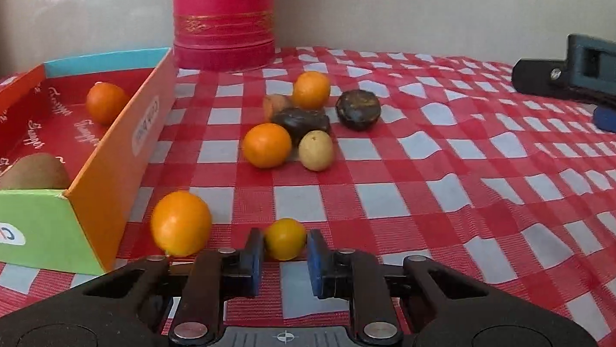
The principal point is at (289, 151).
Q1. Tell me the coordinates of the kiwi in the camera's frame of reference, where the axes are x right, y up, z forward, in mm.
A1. [-148, -8, 148]

